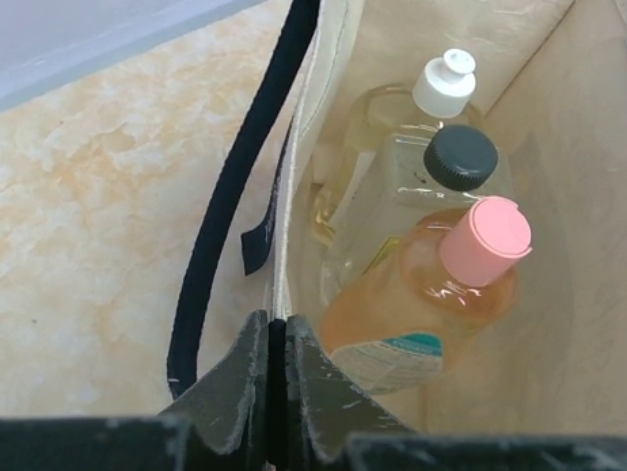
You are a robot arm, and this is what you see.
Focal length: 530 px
Out of the spot at pixel <399, 329> and the spot at pixel <156, 197>, which is closer in? Reply in plain English.
Answer: Of the spot at pixel <399, 329> and the spot at pixel <156, 197>, the shallower in depth is the spot at pixel <399, 329>.
Please report the distance between the lens and the spot at pixel <129, 87>. (Unit: cm) Reply in plain English.
Answer: The distance between the lens and the spot at pixel <129, 87> is 48.2 cm.
So how far away from us is the spot at pixel <547, 276> in this picture? (Unit: cm) Reply in plain English.
Answer: The spot at pixel <547, 276> lies at roughly 29.6 cm from the camera.
Let me know the depth of the spot at pixel <144, 151>. (Unit: cm) Reply in plain English.
Answer: Seen from the camera, the spot at pixel <144, 151> lies at a depth of 45.1 cm.
how far away is the spot at pixel <439, 149> from the camera in this shot
(Unit: cm) Reply in plain English.
Answer: The camera is separated from the spot at pixel <439, 149> by 27.4 cm.
Can you tell how far the spot at pixel <211, 361> is from the camera? (Unit: cm) Reply in plain English.
Answer: Looking through the camera, the spot at pixel <211, 361> is about 37.3 cm away.
How far is the spot at pixel <156, 197> from the spot at pixel <439, 149>? (Unit: cm) Reply in plain English.
Answer: Going straight from the spot at pixel <156, 197> to the spot at pixel <439, 149> covers 24.8 cm.
How far is the spot at pixel <399, 329> to the spot at pixel <144, 151>? (Unit: cm) Reply in plain English.
Answer: Measured in 3D, the distance from the spot at pixel <399, 329> to the spot at pixel <144, 151> is 28.8 cm.
